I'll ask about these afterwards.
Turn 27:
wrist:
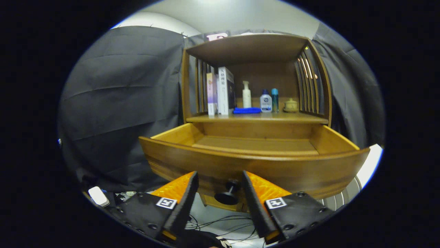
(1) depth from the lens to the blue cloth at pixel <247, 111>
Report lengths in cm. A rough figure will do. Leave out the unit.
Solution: 53
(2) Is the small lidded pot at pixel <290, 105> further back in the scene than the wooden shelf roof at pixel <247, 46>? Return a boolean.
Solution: True
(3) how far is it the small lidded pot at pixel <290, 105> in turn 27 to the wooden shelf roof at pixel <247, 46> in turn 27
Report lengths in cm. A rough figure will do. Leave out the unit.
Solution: 41
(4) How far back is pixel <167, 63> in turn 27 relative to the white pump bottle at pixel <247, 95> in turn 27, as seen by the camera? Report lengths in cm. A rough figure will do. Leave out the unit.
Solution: 31
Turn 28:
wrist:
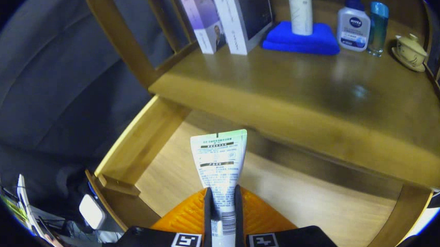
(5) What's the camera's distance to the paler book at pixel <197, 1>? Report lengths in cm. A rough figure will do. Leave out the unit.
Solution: 21
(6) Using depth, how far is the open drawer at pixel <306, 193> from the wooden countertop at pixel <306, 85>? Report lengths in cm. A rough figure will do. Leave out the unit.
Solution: 18
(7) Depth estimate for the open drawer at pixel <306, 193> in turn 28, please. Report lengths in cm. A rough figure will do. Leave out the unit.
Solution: 21
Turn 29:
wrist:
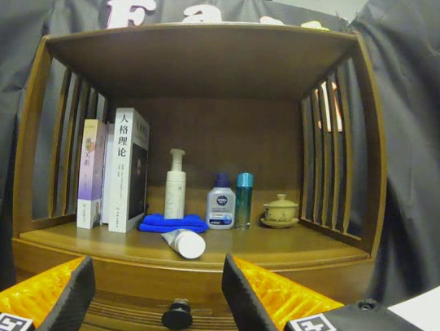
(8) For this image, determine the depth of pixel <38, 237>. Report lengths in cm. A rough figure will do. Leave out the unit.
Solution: 33
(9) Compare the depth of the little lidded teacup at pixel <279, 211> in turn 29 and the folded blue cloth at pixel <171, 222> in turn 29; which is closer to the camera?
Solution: folded blue cloth
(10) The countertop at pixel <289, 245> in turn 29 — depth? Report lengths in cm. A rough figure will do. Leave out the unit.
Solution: 44
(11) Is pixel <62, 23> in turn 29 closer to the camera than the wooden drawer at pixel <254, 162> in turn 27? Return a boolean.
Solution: False
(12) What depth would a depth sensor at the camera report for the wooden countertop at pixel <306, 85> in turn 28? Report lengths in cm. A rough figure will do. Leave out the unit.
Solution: 20
